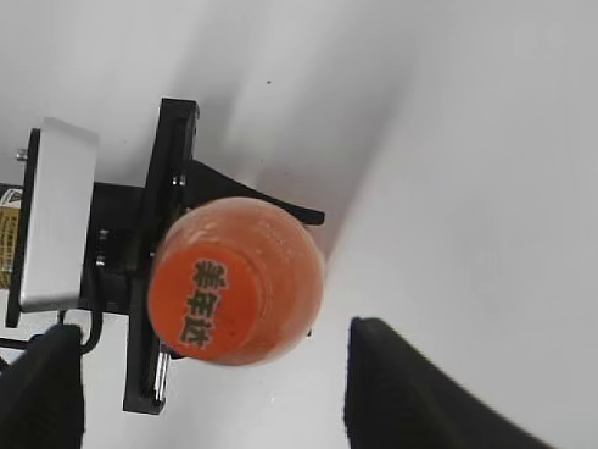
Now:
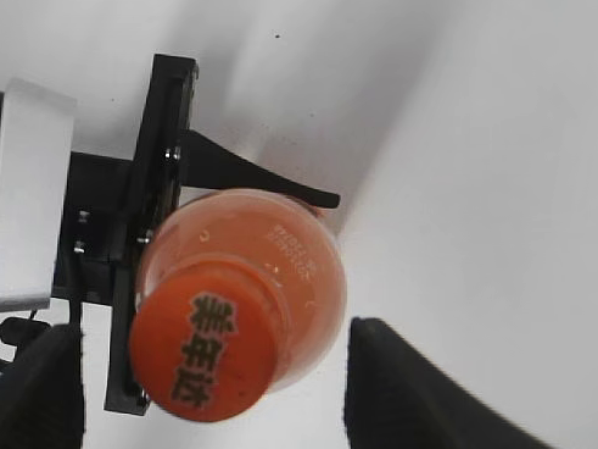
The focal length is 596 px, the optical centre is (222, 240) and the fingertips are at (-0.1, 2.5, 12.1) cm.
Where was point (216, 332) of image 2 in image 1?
[212, 287]
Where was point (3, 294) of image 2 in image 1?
[39, 293]
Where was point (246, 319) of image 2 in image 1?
[234, 277]
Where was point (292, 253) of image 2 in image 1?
[275, 241]
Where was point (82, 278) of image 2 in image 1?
[102, 291]
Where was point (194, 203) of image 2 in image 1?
[195, 209]
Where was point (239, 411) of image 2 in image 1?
[230, 348]
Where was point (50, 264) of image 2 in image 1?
[79, 266]
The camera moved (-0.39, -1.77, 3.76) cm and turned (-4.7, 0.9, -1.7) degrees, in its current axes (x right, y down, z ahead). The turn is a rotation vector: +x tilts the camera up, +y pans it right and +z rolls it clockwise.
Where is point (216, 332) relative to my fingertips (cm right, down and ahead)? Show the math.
In image 1: (212, 287)
Lens distortion: small
With the camera's turn undone = (212, 287) rotated by (4.7, -0.9, 1.7) degrees = (202, 238)
Disparity in y = 238 − 332 = -94 px
Pixels from centre = 238 − 240 = -2 px
Depth = (focal length × move down − pixels from centre × move ahead) ÷ disparity = (596 × (-1.77) − (-2) × 3.76) ÷ (-94) = (-1054.92 − (-7.52)) ÷ (-94) = -1047.4 ÷ (-94) = 11.1 cm
Right of the camera = (x − centre x) × depth ÷ focal length = (216 − 222) × 11.1 ÷ 596 = -0.1 cm
Down from the camera = (y − centre y) × depth ÷ focal length = (332 − 240) × 11.1 ÷ 596 = 1.7 cm
Offset = (right, down, depth) − fingertips = (-0.1, 1.7, 11.1) − (-0.1, 2.5, 12.1) = (0.0, -0.8, -1.0) cm
Is that point where the fingertips would close? maybe
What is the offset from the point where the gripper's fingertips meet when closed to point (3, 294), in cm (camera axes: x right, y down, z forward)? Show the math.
In image 1: (39, 293)
Lens distortion: small
With the camera's turn undone = (39, 293) rotated by (4.7, -0.9, 1.7) degrees = (29, 239)
Disparity in y = 239 − 294 = -55 px
Pixels from centre = 239 − 240 = -1 px
Depth = (focal length × move down − pixels from centre × move ahead) ÷ disparity = (596 × (-1.77) − (-1) × 3.76) ÷ (-55) = (-1054.92 − (-3.76)) ÷ (-55) = -1051.16 ÷ (-55) = 19.1 cm
Right of the camera = (x − centre x) × depth ÷ focal length = (3 − 222) × 19.1 ÷ 596 = -7.0 cm
Down from the camera = (y − centre y) × depth ÷ focal length = (294 − 240) × 19.1 ÷ 596 = 1.7 cm
Offset = (right, down, depth) − fingertips = (-7.0, 1.7, 19.1) − (-0.1, 2.5, 12.1) = (-6.9, -0.8, 7.0) cm
Is that point where the fingertips would close? no
